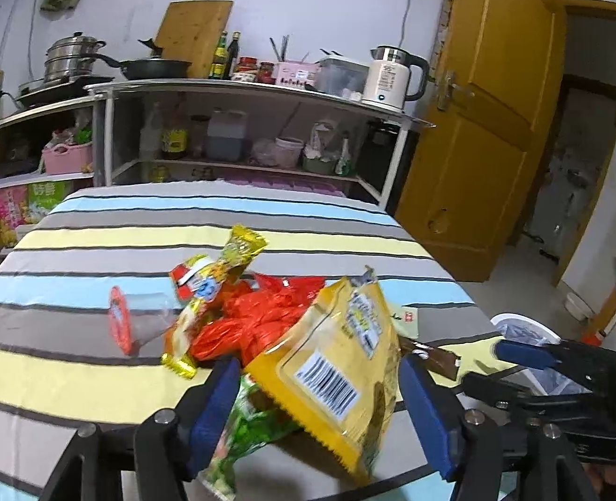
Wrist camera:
Q: How far apart are the spot at pixel (221, 353) and the spot at pixel (397, 227) in real space, point to point?
A: 15.5 inches
Q: What distance separates the spot at pixel (257, 494) from the spot at pixel (258, 302)?
A: 4.3 inches
Q: Between the spot at pixel (221, 353) and the spot at pixel (397, 227), which is at greater depth?
A: the spot at pixel (397, 227)
Q: Camera-wise, the spot at pixel (257, 494) or the spot at pixel (232, 146), which is closer?
A: the spot at pixel (257, 494)
